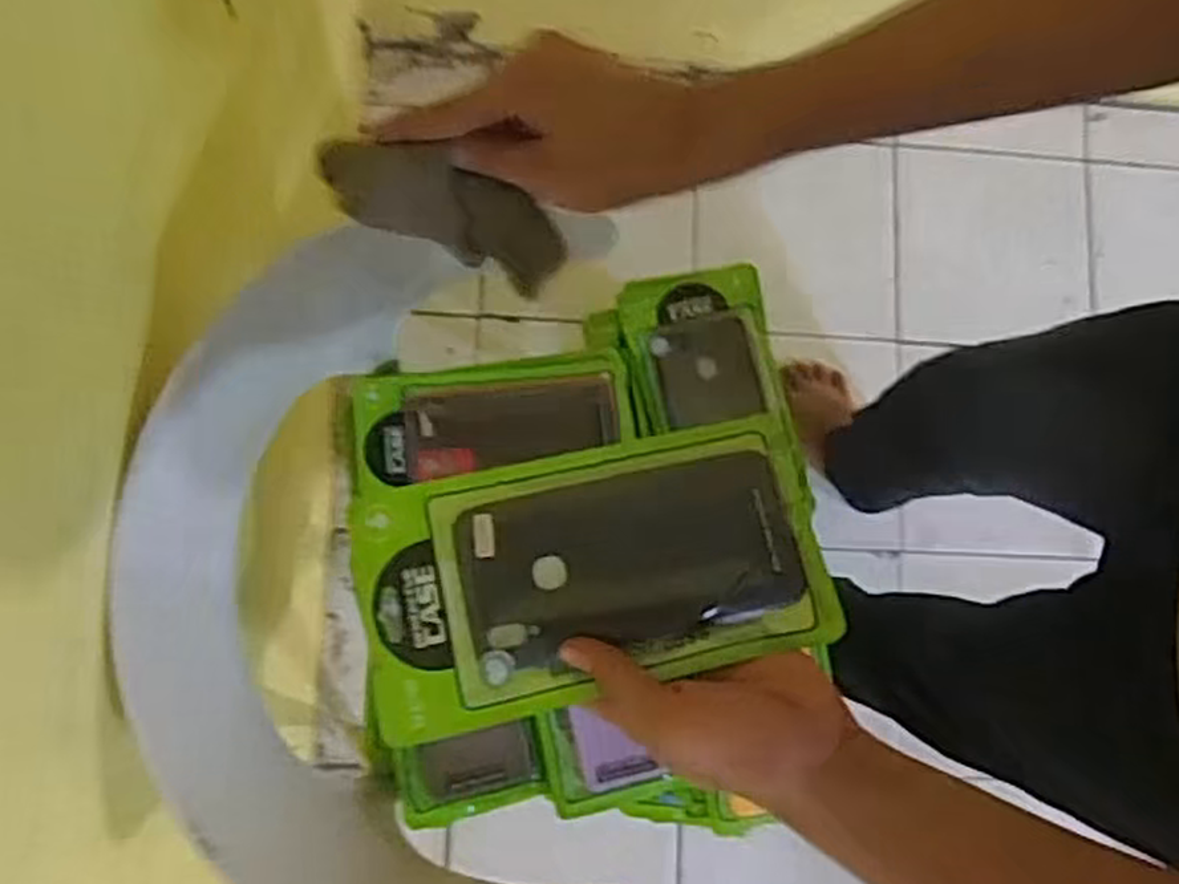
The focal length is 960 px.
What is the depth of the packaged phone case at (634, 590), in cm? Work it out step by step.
Edges: (370, 639), (812, 528)
Real span ≈ 20.9 cm
Apparent span = √((812 - 370)² + (639 - 528)²) = 456 px
Depth = focal length × real span / apparent span = 960 × 20.9 / 456 = 44.0 cm
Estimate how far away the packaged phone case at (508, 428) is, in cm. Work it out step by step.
Edges: (353, 435), (630, 404)
Real span ≈ 21.8 cm
Apparent span = √((630 - 353)² + (435 - 404)²) = 279 px
Depth = focal length × real span / apparent span = 960 × 21.8 / 279 = 75.0 cm
